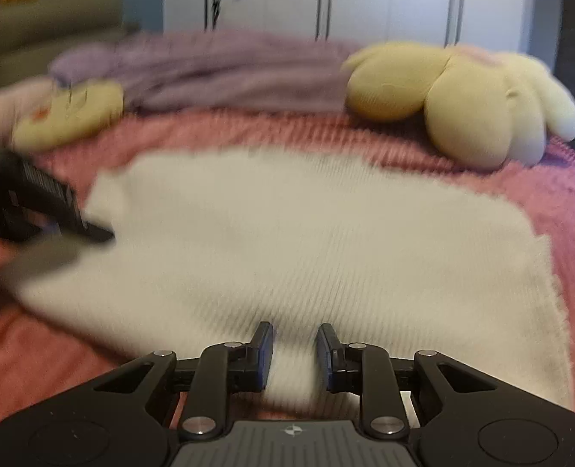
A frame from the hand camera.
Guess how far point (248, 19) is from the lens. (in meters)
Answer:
The camera is 1.819 m from point (248, 19).
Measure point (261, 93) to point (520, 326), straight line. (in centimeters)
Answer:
Approximately 56.8 cm.
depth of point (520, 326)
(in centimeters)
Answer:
The camera is 16.1 cm from point (520, 326).
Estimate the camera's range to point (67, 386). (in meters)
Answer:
Maybe 0.127 m.
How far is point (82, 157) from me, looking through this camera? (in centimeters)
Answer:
The camera is 44.3 cm from point (82, 157).
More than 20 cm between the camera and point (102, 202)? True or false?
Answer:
True.
